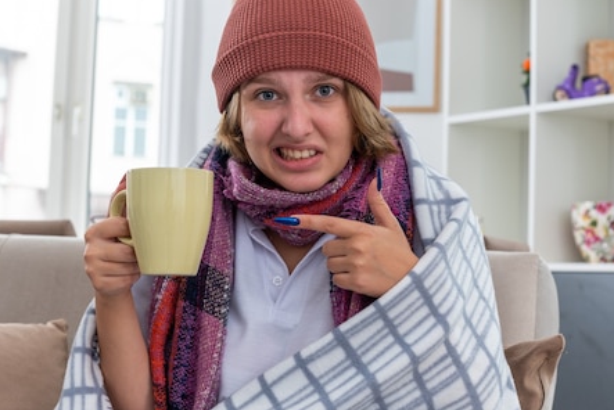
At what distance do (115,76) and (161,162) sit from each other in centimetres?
60

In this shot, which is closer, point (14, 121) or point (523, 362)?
point (523, 362)

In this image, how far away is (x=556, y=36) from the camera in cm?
331

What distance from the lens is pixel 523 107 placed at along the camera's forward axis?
3.28 meters

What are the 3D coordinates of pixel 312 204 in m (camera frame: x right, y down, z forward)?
(0.01, 0.00, 1.44)

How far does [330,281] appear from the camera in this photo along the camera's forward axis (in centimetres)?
144

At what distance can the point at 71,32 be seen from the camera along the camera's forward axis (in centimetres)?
466

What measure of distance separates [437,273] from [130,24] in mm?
3557

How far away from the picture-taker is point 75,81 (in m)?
4.65

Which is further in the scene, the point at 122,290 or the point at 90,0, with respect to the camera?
the point at 90,0

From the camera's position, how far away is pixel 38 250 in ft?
6.52

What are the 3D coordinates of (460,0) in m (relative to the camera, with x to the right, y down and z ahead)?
(0.50, -0.66, 3.59)

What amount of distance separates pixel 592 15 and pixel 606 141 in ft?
1.28

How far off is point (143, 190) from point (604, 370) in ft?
6.82

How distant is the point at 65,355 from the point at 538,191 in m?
1.77

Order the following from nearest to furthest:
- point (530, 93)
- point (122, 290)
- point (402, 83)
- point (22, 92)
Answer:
1. point (122, 290)
2. point (530, 93)
3. point (402, 83)
4. point (22, 92)

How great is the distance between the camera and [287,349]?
56.1 inches

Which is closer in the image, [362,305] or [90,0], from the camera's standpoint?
[362,305]

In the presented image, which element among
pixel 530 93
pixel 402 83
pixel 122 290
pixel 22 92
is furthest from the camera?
pixel 22 92

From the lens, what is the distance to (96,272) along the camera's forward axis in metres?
1.30

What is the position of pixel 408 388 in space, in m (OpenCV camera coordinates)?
(0.12, 0.22, 1.33)

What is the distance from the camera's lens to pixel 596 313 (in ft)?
9.81

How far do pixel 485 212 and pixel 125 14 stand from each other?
186cm
